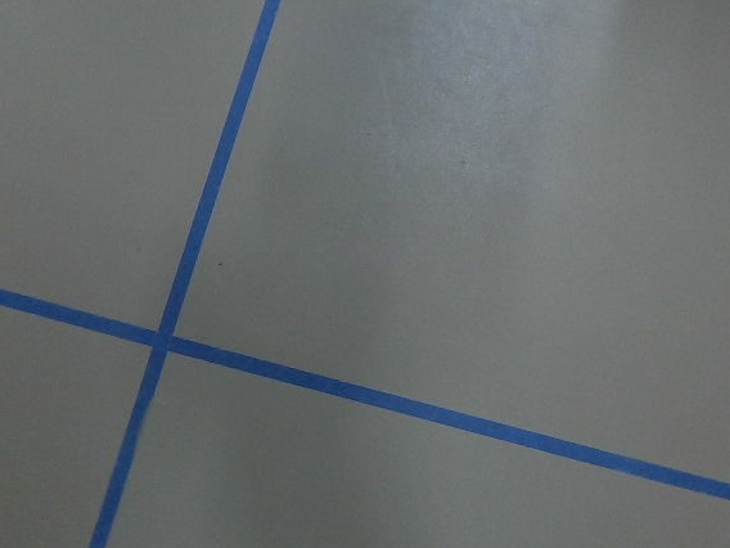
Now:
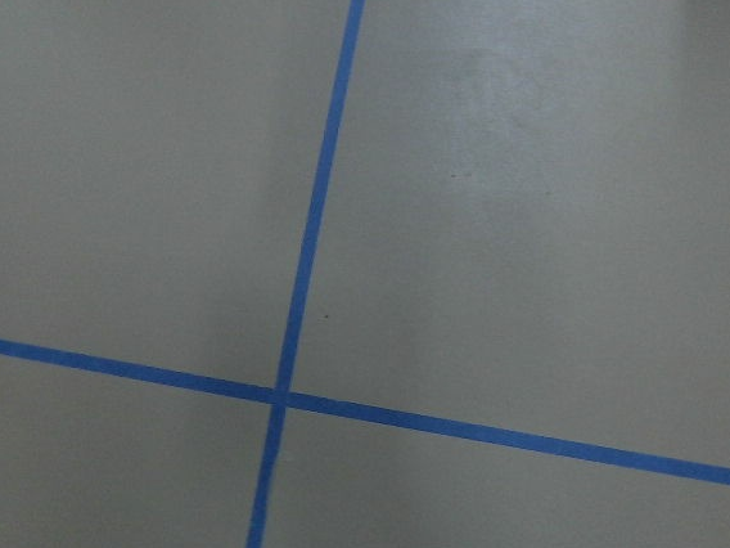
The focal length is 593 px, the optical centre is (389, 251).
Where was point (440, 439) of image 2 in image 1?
[320, 398]
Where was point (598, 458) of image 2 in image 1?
[476, 433]
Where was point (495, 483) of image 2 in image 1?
[371, 447]
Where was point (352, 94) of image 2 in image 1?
[274, 37]
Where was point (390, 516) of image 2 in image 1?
[260, 470]
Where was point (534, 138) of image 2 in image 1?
[455, 104]
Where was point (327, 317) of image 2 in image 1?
[220, 264]
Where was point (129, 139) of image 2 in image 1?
[34, 58]
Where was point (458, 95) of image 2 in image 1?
[383, 51]
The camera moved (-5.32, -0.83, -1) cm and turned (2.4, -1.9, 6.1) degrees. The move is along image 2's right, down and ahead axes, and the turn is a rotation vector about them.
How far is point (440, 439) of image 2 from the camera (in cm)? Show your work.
In image 1: (320, 398)
Lens distortion: small
With the camera's turn undone = (320, 398) rotated by (-2.4, 1.9, -6.1) degrees = (357, 430)
Shift in x = 357 - 440 = -83 px
Pixels from centre = 357 - 389 = -32 px
Depth = (focal length * move right - pixels from centre * move ahead) / shift = (593 * (-5.32) - (-32) * (-1)) / (-83) = (-3154.76 - 32) / (-83) = -3186.76 / (-83) = 38.4 cm
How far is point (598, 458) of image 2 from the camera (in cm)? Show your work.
In image 1: (476, 433)
Lens distortion: small
With the camera's turn undone = (476, 433) rotated by (-2.4, 1.9, -6.1) degrees = (518, 450)
Shift in x = 518 - 598 = -80 px
Pixels from centre = 518 - 389 = 129 px
Depth = (focal length * move right - pixels from centre * move ahead) / shift = (593 * (-5.32) - 129 * (-1)) / (-80) = (-3154.76 - (-129)) / (-80) = -3025.76 / (-80) = 37.8 cm
